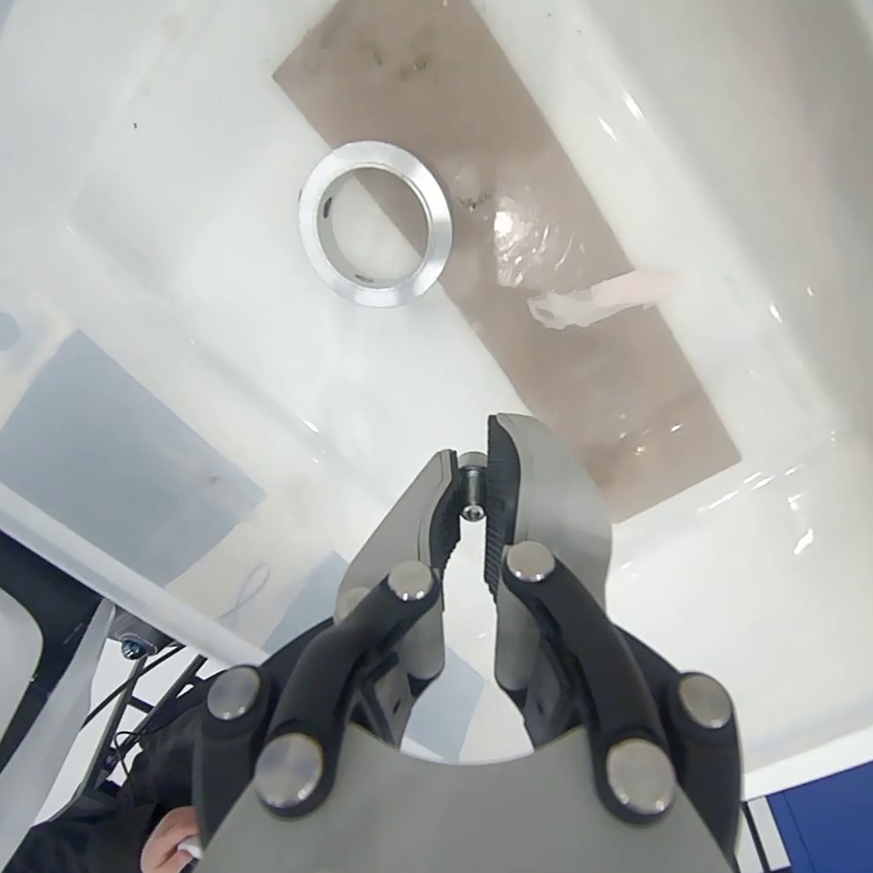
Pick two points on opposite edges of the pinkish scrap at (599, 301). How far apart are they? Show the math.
Real span ≈ 5.0 cm
Edge pixels: (535, 317), (676, 282)
Span in pixels = √((676 - 535)² + (317 - 282)²) = 145 px
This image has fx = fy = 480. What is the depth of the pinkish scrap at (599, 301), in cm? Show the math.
Distance = focal length × real span / span in pixels = 480 × 5.0 / 145 = 16.6 cm
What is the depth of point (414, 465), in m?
0.214
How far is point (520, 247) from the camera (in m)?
0.166
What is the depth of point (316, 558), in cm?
24.1
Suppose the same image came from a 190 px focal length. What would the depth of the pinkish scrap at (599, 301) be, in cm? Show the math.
Distance = focal length × real span / span in pixels = 190 × 5.0 / 145 = 6.6 cm
